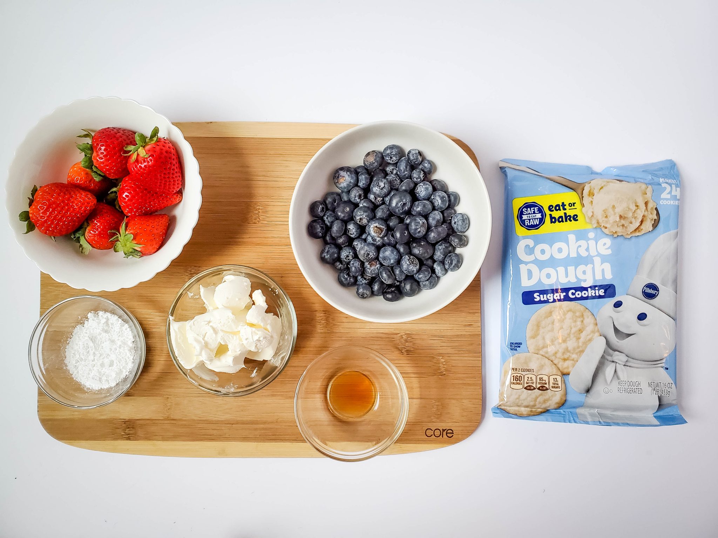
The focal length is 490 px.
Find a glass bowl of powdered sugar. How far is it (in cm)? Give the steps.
Pixel: (87, 352)
Endpoints: (32, 375), (140, 328)
Span in pixels = √((140 - 32)² + (375 - 328)²) = 118 px
Real span ≈ 9.6 cm
Distance = focal length × real span / span in pixels = 490 × 9.6 / 118 = 39.9 cm
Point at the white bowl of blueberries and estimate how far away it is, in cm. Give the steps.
Pixel: (390, 221)
Endpoints: (315, 289), (465, 153)
Span in pixels = √((465 - 315)² + (289 - 153)²) = 202 px
Real span ≈ 15.9 cm
Distance = focal length × real span / span in pixels = 490 × 15.9 / 202 = 38.6 cm
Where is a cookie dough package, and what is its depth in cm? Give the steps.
Pixel: (591, 293)
Endpoints: (589, 169), (589, 422)
Span in pixels = 422 - 169 = 253 px
Real span ≈ 21.6 cm
Distance = focal length × real span / span in pixels = 490 × 21.6 / 253 = 41.8 cm
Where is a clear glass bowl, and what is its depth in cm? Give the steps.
Pixel: (254, 367)
Endpoints: (218, 265), (252, 392)
Span in pixels = √((252 - 218)² + (392 - 265)²) = 131 px
Real span ≈ 10.4 cm
Distance = focal length × real span / span in pixels = 490 × 10.4 / 131 = 38.9 cm
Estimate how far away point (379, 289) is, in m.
0.387
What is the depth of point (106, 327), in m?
0.400
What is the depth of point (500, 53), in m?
0.452
